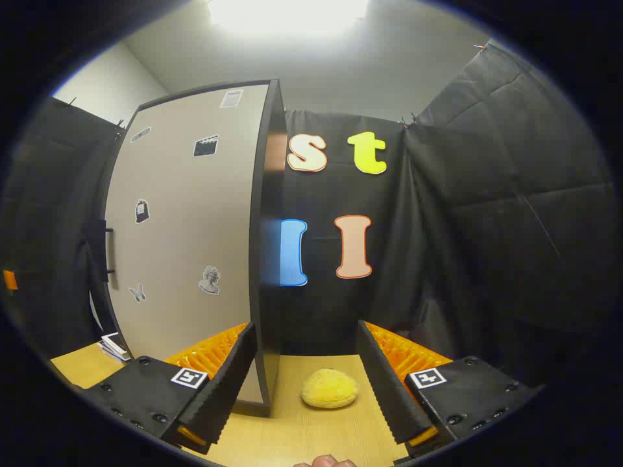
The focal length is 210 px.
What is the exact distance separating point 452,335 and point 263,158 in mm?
795

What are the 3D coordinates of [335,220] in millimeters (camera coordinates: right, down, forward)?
(117, -75, 1014)

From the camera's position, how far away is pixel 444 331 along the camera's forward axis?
56.3 centimetres

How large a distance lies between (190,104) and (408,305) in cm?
113.9

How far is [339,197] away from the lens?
3.339 feet

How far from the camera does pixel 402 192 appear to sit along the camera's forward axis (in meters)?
0.95

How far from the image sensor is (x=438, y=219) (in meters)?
0.65

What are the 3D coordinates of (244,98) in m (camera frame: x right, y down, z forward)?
(-0.131, -0.311, 0.317)

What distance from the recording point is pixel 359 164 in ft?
3.33

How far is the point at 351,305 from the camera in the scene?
1009 millimetres

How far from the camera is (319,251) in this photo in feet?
3.31

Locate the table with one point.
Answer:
[306,431]

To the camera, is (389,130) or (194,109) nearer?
(194,109)

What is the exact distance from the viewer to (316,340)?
3.245 feet

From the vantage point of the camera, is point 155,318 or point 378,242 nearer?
point 155,318

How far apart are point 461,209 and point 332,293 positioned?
74.5 cm

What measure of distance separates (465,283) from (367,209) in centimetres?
64.4

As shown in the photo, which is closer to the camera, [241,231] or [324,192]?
[241,231]
